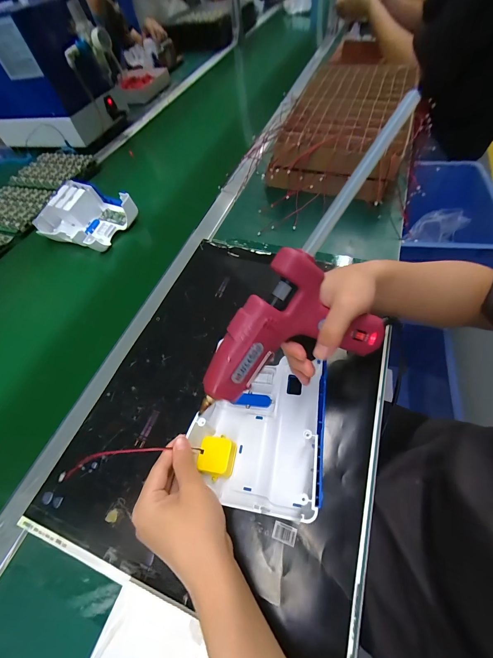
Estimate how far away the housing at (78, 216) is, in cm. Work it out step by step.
Endpoints: (44, 206), (129, 227)
True span ≈ 18.5 cm
Span in pixels = sqrt((129 - 44)^2 + (227 - 206)^2) = 88 px
Focal length ≈ 280 px
Depth = focal length * true span / span in pixels = 280 * 18.5 / 88 = 58.9 cm
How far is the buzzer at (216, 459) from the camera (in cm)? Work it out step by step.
Endpoints: (215, 436), (215, 479)
True span ≈ 4.8 cm
Span in pixels = 479 - 436 = 43 px
Depth = focal length * true span / span in pixels = 280 * 4.8 / 43 = 31.3 cm
